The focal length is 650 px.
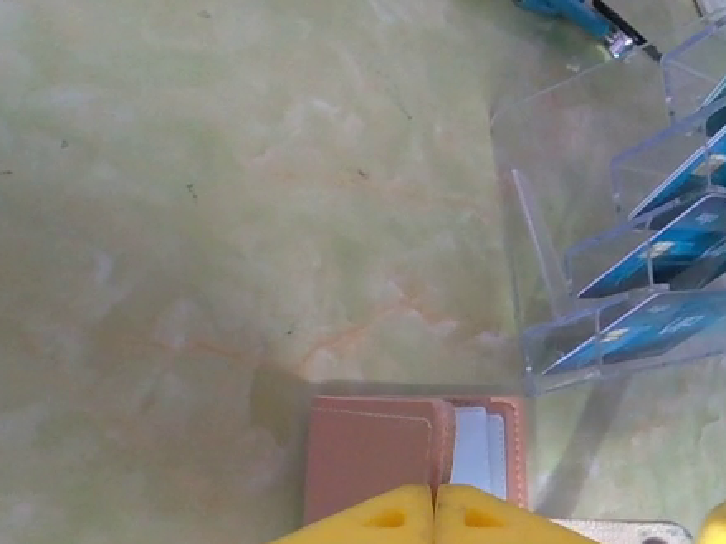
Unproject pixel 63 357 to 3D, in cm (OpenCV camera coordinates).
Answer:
(-6.2, 1.8, 14.0)

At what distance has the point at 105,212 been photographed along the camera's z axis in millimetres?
150

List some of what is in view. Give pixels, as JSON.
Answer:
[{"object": "clear stand", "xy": [559, 195]}]

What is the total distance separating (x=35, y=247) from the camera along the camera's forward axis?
0.14m

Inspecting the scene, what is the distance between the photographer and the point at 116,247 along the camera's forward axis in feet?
0.49

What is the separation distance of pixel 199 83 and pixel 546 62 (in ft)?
0.51

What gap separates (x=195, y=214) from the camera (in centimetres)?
16.3

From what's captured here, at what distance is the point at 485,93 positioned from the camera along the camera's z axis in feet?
0.78

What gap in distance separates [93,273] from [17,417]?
33mm

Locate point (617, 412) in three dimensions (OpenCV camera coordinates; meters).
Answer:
(0.103, 0.057, 0.254)

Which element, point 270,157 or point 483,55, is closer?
point 270,157

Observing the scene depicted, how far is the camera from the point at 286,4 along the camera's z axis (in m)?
0.19

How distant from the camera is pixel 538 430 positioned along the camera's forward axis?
0.22 meters

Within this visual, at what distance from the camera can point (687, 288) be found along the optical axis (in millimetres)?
241

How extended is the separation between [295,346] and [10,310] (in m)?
0.07

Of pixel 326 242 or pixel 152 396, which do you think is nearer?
pixel 152 396

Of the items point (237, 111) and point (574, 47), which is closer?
point (237, 111)

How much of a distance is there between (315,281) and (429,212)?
0.166ft
